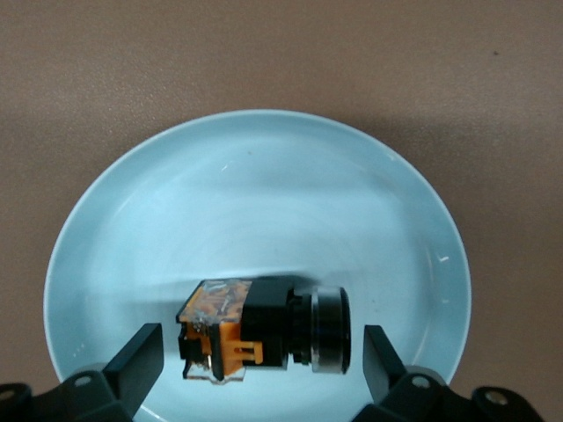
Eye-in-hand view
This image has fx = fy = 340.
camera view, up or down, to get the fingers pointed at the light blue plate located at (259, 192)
Up.

